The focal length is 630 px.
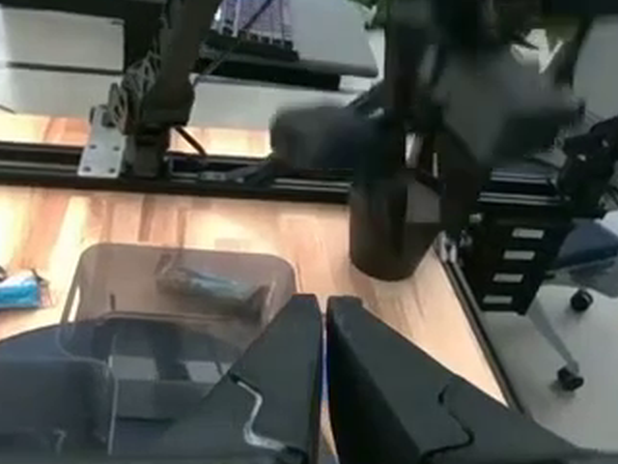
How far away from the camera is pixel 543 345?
1872 mm

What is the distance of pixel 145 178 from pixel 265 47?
1.204 feet

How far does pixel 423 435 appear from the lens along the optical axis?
0.206ft

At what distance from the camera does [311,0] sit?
123.6 cm

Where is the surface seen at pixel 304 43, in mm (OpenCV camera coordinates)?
(-11, -323, 1064)

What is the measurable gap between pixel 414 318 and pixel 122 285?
1.012 feet

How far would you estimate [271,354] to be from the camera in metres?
0.081

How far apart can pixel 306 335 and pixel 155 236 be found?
0.651 meters

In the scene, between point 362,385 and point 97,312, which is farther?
point 97,312

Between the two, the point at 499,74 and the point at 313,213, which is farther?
the point at 313,213

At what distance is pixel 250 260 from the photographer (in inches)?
25.00

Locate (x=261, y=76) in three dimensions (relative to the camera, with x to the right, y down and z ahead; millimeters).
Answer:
(-82, -262, 1044)

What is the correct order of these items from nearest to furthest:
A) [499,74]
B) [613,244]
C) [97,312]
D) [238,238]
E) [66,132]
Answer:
[499,74] → [97,312] → [238,238] → [66,132] → [613,244]

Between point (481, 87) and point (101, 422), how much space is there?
375 millimetres

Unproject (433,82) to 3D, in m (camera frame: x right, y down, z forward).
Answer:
(0.066, -0.080, 0.338)

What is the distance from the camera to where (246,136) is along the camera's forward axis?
36.20 inches

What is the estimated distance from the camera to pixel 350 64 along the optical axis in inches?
41.73

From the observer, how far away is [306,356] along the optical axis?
0.081m

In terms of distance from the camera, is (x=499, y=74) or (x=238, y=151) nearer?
(x=499, y=74)

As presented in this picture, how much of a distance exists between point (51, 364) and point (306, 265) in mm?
322

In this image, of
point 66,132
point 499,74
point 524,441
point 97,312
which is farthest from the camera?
point 66,132

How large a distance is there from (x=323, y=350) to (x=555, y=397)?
1.802 meters

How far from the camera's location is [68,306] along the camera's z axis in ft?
1.989
